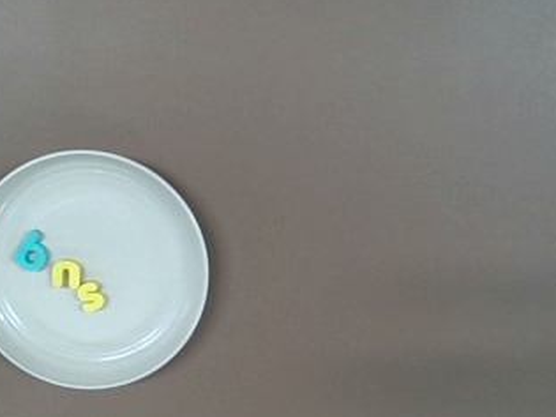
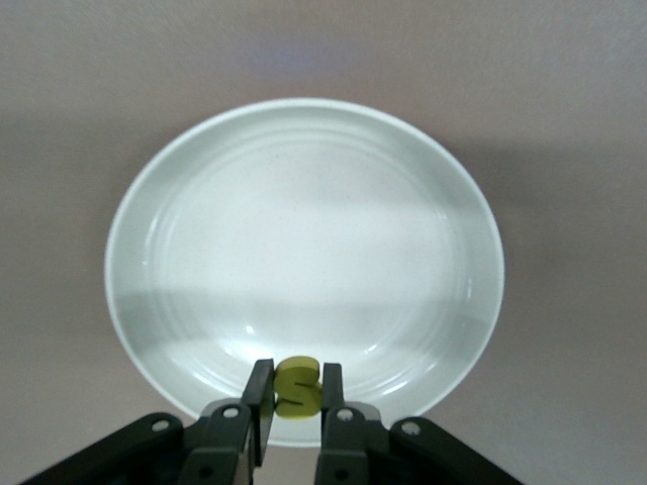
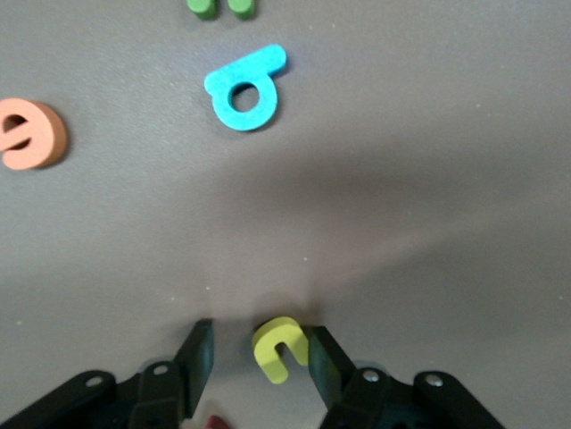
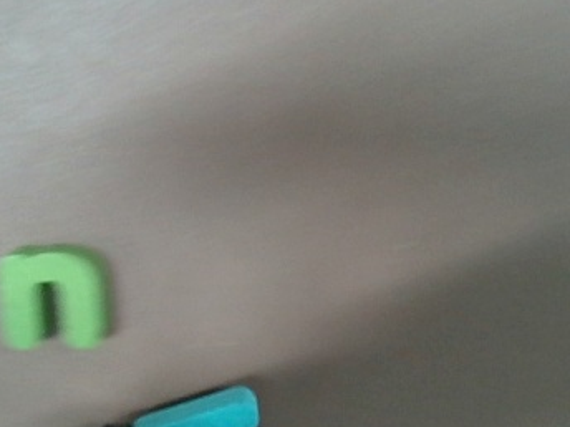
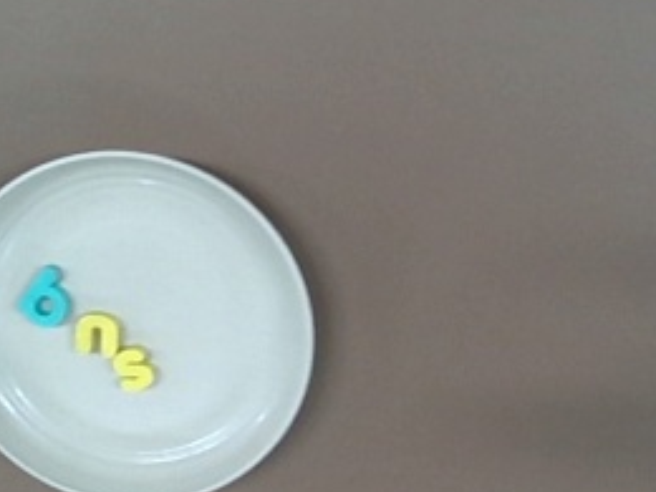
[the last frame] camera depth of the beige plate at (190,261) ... 52.6 cm
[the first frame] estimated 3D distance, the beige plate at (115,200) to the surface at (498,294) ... 33.2 cm
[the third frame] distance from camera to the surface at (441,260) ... 14.9 cm
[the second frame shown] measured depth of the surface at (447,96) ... 18.6 cm
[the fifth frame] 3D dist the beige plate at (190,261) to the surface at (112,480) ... 13.6 cm
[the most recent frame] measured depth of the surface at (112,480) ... 54.7 cm
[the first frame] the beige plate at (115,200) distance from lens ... 55.0 cm
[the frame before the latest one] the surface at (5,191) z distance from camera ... 14.9 cm
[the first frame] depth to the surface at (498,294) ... 59.8 cm
